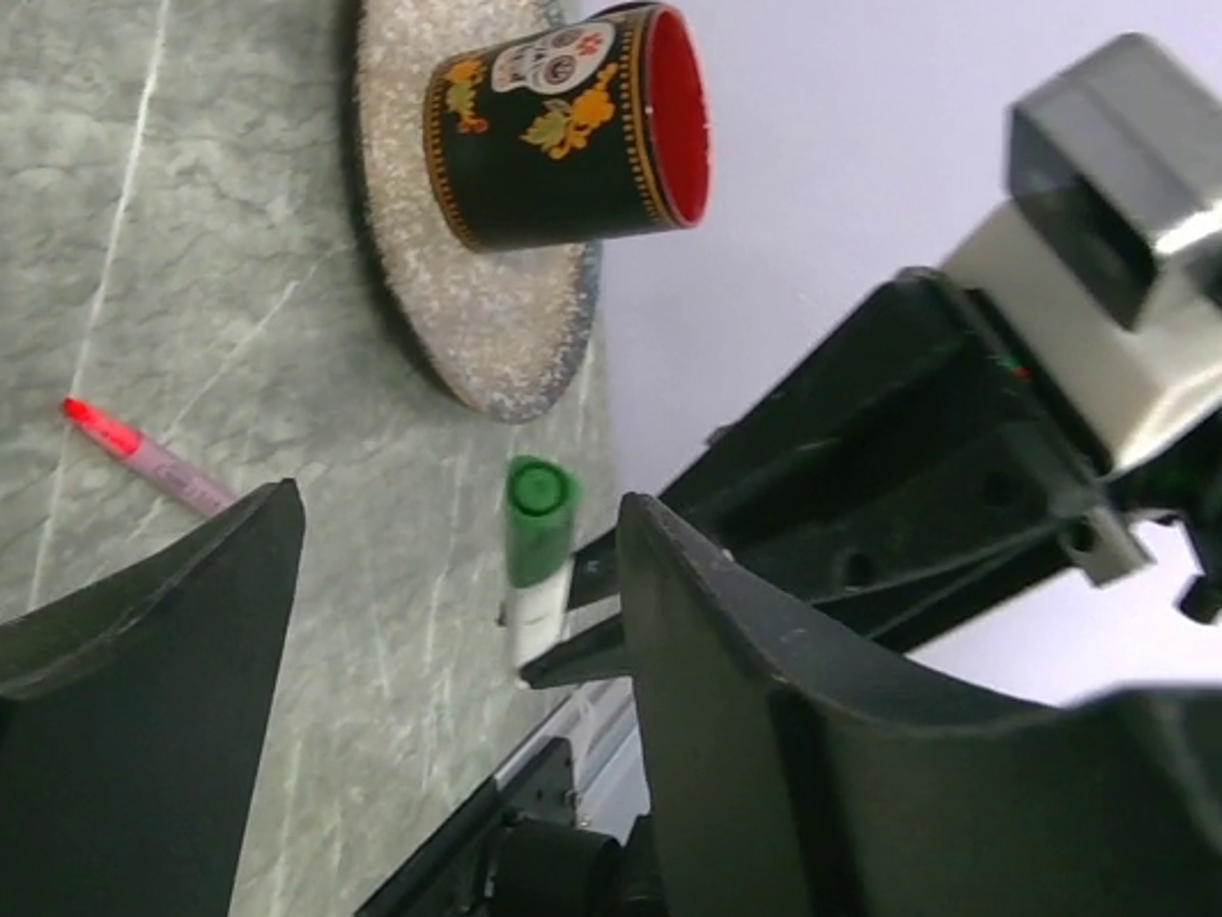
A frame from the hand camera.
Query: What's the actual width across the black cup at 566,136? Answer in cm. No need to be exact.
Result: 10 centimeters
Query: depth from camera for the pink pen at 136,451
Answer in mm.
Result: 276 millimeters
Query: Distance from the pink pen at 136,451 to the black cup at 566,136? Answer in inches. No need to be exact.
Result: 9 inches
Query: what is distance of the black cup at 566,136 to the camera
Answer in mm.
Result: 395 millimeters
